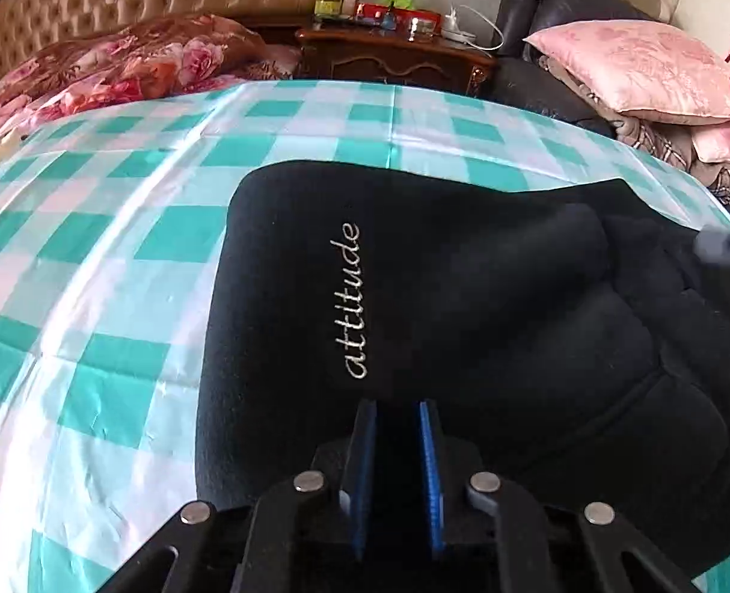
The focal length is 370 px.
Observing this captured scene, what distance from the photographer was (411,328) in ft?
0.48

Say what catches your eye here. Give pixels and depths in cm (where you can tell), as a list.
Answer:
- floral quilt (120, 65)
- green-and-white checked bedspread (101, 262): 19.3 cm
- black pants (493, 299): 16.0 cm
- dark nightstand (395, 52): 83.2 cm

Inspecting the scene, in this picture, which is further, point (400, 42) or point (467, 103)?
point (400, 42)

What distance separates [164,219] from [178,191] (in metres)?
0.04

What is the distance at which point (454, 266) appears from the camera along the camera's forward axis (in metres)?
0.17

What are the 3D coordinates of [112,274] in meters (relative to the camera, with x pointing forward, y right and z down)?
(0.186, -0.153, -0.016)

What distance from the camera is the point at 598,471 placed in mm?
109

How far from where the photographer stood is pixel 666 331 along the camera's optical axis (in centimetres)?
16.7

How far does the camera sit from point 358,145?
11.61 inches

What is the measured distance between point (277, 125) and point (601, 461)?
35.3 cm

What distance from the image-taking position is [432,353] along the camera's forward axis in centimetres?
13.9

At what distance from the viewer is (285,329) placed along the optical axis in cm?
13.5

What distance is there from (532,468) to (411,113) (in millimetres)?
363

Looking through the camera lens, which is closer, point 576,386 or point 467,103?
point 576,386

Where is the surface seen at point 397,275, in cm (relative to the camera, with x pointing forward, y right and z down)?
(16.5, 1.4, -1.0)

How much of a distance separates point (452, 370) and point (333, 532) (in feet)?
0.28

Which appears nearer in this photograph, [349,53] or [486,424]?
[486,424]

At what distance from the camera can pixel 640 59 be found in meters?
0.52
